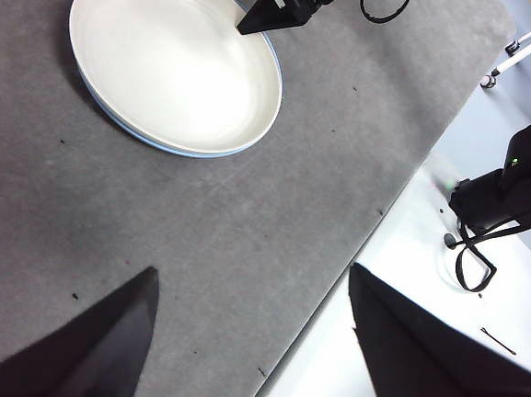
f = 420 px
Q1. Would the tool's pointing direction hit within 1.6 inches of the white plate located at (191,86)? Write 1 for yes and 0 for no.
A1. 0

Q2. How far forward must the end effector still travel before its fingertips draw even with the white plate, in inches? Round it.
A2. approximately 12 inches

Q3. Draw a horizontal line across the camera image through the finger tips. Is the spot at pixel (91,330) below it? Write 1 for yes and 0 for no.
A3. 1

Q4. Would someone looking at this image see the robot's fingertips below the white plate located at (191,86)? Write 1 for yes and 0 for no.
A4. 1

